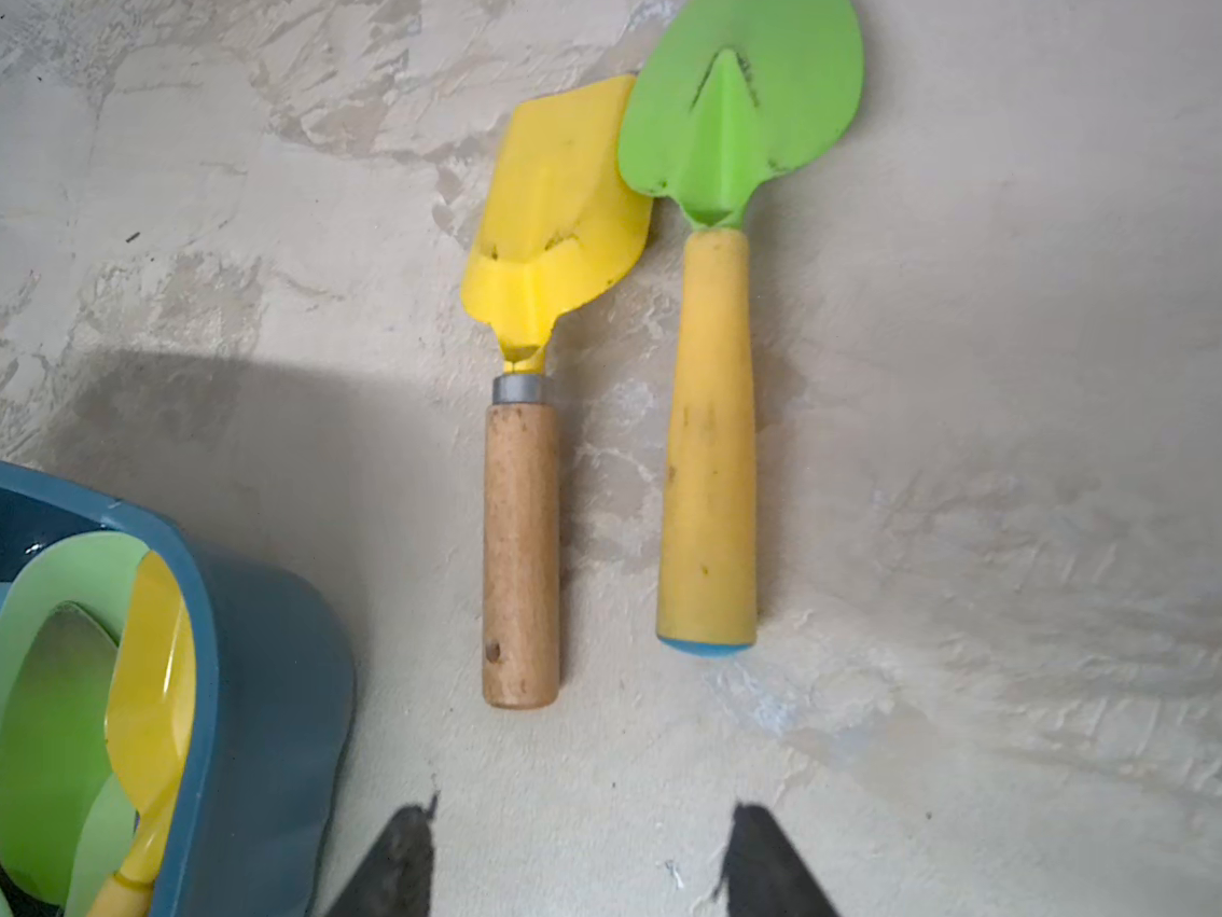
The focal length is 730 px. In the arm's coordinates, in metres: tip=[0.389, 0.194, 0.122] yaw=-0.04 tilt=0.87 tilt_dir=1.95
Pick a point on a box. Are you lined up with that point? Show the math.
Box: at (250, 704)
Spot straight below the gripper: (762, 783)
Gap right in the image ≈ -0.116 m
Gap up in the image ≈ 0.016 m
Image right, in the arm's axes = (cos(yaw), sin(yaw)) = (cos(-0.04), sin(-0.04)) = (0.999, -0.040)
Image up, in the arm's axes = (-sin(yaw), cos(yaw)) = (0.040, 0.999)
Move = gap right * image right + gap up * image up = -0.116 * (0.999, -0.040) + 0.016 * (0.040, 0.999) = (-0.115, 0.021) m
Goal = tip + move = (0.389, 0.194) + (-0.115, 0.021) = (0.274, 0.215) m
Distance to move = sqrt((-0.115)^2 + 0.021^2) = 0.117 m
Lined up (within 0.02 m)? 0.117 >= 0.02, so no
